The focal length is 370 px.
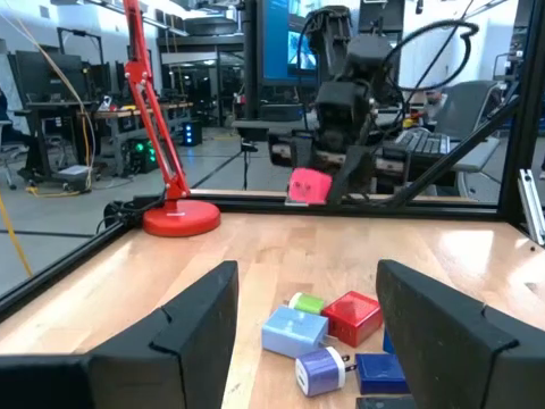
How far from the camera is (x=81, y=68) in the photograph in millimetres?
4166

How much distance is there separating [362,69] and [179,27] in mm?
5629

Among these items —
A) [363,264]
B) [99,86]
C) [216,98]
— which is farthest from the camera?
[216,98]

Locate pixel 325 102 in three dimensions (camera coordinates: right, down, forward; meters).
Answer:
(0.062, -0.119, 0.431)

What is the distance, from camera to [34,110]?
12.767ft

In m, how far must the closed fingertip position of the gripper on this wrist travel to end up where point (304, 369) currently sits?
0.228

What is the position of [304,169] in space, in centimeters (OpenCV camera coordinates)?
(3.8, -4.1, 43.9)

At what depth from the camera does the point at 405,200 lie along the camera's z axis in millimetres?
736

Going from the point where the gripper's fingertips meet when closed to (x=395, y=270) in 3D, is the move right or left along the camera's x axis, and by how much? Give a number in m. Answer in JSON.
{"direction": "right", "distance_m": 0.022}

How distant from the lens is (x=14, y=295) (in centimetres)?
44.0

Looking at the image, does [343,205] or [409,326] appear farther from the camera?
[343,205]

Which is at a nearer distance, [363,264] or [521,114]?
[363,264]

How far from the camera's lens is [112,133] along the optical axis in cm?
456.9

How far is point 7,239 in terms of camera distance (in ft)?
9.224

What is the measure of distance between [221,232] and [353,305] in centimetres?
34.4

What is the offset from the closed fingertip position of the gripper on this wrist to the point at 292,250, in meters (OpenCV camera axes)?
(0.022, 0.055, 0.490)

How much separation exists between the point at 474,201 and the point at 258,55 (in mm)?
727

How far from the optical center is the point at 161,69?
17.470 feet

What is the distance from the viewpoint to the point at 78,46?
16.200ft

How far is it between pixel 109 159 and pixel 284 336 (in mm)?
4917

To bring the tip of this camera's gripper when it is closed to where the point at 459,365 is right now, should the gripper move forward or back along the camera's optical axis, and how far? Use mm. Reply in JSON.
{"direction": "back", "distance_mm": 42}

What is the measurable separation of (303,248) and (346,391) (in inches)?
12.14

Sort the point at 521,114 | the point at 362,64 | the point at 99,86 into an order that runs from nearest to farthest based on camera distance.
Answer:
1. the point at 362,64
2. the point at 521,114
3. the point at 99,86

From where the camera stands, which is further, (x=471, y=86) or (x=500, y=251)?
(x=471, y=86)

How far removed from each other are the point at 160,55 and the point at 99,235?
5.377 m

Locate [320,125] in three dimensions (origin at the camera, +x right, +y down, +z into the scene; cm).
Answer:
(6.0, -9.8, 46.0)

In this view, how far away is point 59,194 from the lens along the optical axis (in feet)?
12.956
